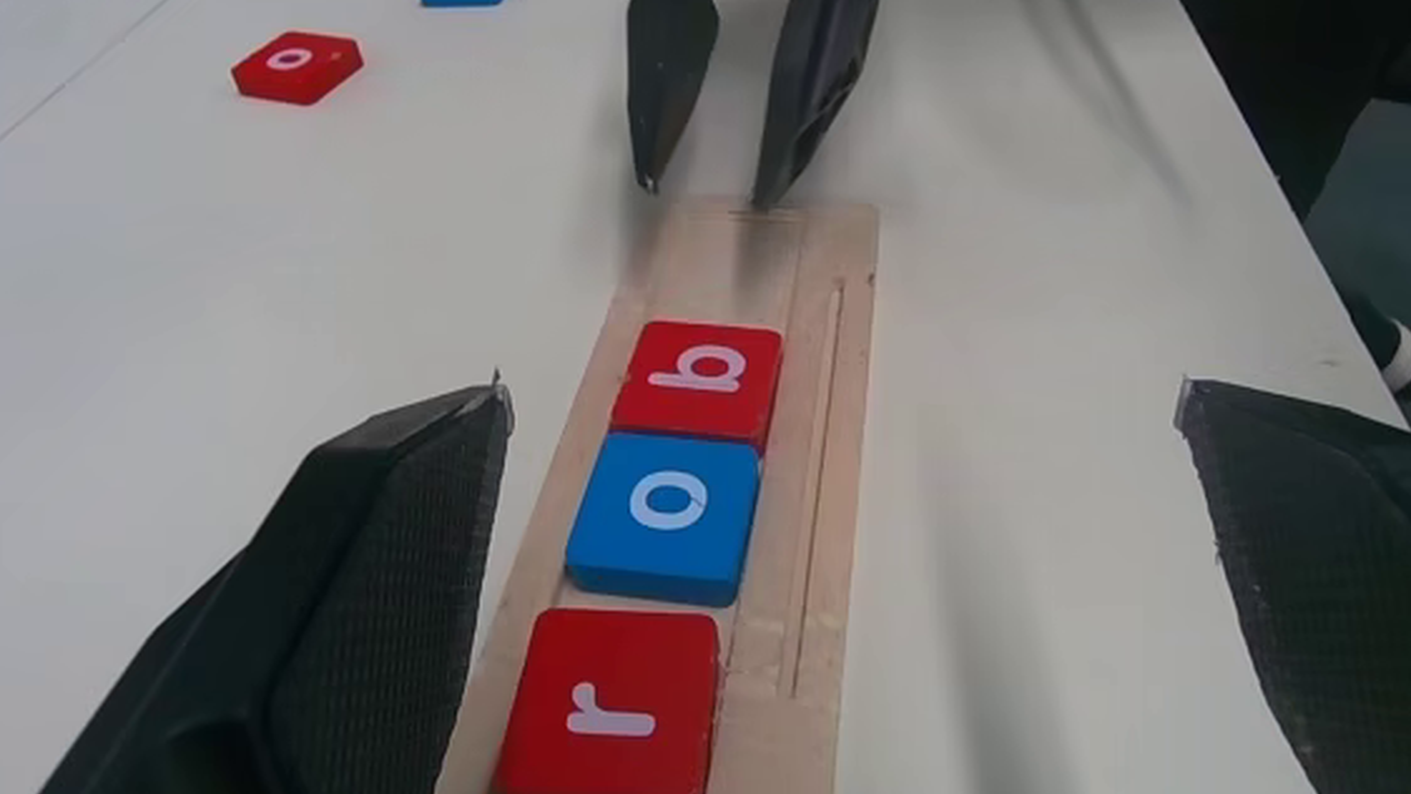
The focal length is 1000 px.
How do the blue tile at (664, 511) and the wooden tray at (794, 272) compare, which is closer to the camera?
That's the blue tile.
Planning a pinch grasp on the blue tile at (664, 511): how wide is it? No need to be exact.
Best guess: 3 centimeters.
